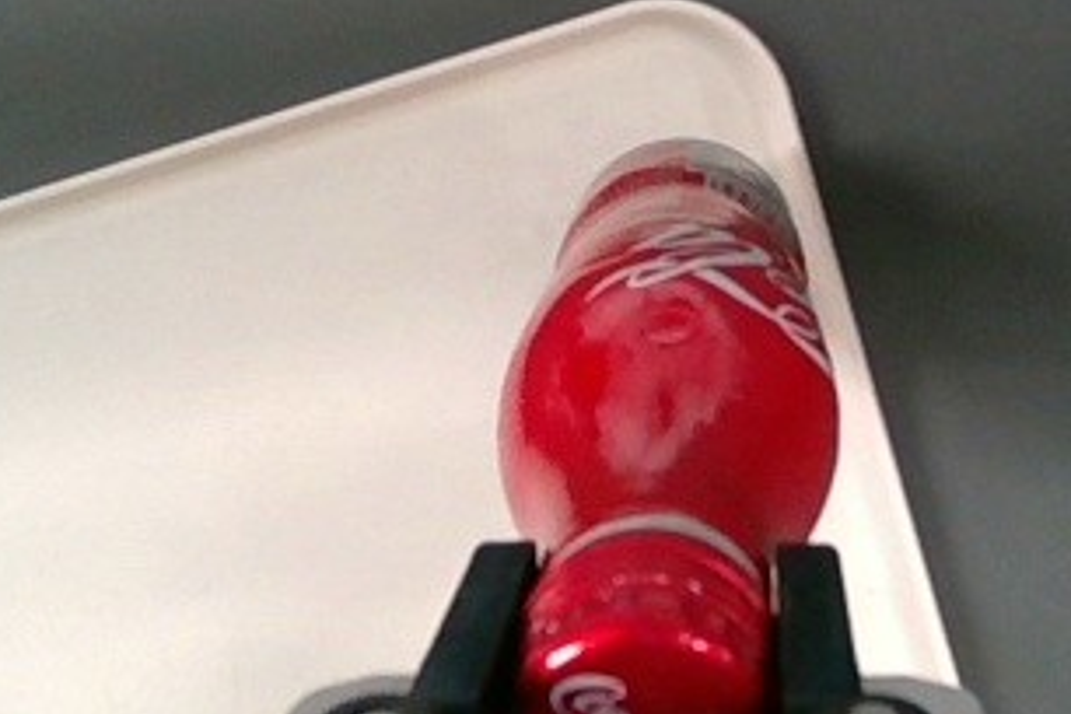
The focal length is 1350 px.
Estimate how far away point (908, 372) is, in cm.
34.6
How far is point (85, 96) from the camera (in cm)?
37.3
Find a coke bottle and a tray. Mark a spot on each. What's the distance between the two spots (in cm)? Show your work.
Coke bottle: pixel (666, 407), depth ≈ 16.6 cm
Tray: pixel (47, 435), depth ≈ 37.1 cm
Gap in the image plane ≈ 18.6 cm
Depth gap = 37.1 - 16.6 = 20.5 cm
Straight-line distance = √(gap in the image plane² + depth gap²) = √(18.6² + 20.5²) = 27.7 cm
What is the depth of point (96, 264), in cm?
37.1
